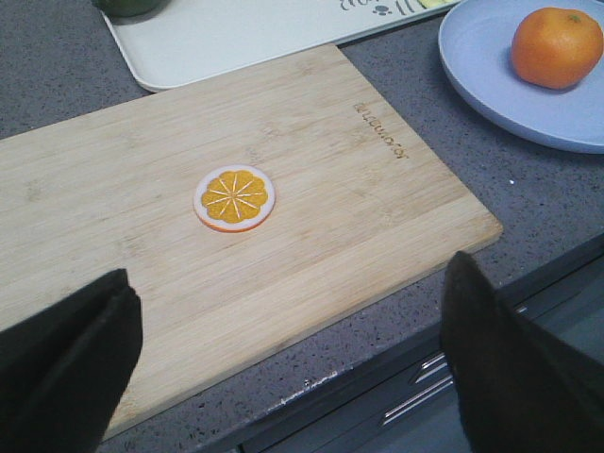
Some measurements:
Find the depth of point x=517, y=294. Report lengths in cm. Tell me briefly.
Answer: 33.7 centimetres.
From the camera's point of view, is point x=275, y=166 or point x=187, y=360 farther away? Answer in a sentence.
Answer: Point x=275, y=166 is further.
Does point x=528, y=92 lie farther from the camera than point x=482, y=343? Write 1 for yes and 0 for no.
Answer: 1
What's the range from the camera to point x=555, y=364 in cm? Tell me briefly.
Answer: 7.1 centimetres, roughly.
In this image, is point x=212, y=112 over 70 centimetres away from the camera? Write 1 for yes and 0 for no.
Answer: 0
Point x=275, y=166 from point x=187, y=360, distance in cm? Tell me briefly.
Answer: Roughly 15.3 centimetres in a straight line.
